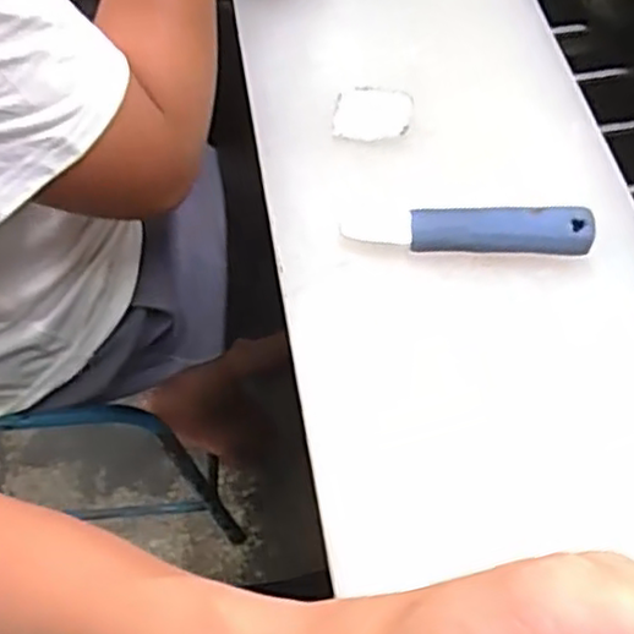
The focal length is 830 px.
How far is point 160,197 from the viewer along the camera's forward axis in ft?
1.75

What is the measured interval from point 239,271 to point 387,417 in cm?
26.5

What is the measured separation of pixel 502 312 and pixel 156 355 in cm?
32.6

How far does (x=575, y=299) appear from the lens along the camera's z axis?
540mm

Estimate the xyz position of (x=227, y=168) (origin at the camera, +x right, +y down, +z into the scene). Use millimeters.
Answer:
(-92, -151, 841)

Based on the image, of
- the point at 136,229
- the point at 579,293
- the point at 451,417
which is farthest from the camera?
the point at 136,229

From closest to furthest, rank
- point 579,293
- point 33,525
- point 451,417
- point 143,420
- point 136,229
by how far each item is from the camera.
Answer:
point 33,525
point 579,293
point 451,417
point 136,229
point 143,420

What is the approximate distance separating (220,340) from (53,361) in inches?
6.50

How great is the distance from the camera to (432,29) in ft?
2.16

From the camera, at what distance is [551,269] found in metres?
0.53

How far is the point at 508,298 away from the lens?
54.7 centimetres

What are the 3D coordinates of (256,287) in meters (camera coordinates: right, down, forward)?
(-0.056, -0.028, 0.770)

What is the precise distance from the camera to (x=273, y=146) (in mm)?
634

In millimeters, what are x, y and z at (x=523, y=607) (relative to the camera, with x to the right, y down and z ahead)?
(45, 63, 183)

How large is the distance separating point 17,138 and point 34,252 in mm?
205

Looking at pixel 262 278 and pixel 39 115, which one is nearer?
pixel 39 115

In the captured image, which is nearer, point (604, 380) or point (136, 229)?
point (604, 380)

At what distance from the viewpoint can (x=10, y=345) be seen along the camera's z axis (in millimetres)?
640

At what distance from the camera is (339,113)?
614 millimetres

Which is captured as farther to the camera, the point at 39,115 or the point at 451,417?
the point at 451,417

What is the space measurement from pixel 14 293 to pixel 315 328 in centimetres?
23.3

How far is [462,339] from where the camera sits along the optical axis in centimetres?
56.6

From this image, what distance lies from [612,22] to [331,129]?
0.32 meters
